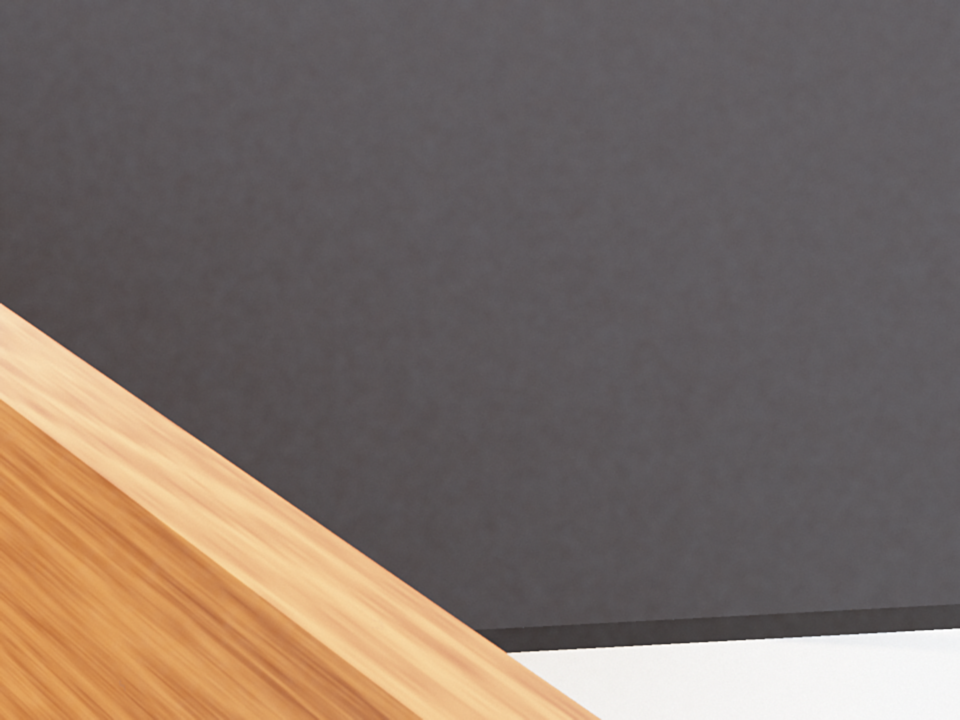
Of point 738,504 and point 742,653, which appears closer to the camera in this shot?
point 738,504

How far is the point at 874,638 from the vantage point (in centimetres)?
112.0

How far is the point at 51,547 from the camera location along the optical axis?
46.8cm

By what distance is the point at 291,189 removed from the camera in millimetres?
854

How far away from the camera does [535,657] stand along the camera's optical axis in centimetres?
112.0

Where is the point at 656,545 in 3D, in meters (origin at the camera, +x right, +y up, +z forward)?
(0.065, -0.069, 0.915)

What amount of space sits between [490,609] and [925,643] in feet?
0.90

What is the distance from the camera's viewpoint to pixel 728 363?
0.88m

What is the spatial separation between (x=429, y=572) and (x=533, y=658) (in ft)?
0.70

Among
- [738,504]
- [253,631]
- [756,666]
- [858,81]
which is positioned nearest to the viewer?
[253,631]

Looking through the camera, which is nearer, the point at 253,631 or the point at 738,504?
the point at 253,631

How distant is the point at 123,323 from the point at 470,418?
129 mm

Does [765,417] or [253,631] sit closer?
[253,631]

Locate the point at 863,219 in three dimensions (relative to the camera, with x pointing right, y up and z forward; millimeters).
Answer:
(134, 49, 862)

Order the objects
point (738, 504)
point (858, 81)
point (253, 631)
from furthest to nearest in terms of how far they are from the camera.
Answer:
point (738, 504), point (858, 81), point (253, 631)

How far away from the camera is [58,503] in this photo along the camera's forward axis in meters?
0.46

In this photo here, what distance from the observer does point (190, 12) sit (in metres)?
0.83

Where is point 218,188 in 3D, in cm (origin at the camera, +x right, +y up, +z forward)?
(-9.0, 5.9, 85.3)

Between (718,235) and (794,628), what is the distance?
164mm

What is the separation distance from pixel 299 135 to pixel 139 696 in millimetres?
417

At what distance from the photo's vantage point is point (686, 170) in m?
0.85

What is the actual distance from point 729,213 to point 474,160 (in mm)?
91

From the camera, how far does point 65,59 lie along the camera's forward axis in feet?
2.73
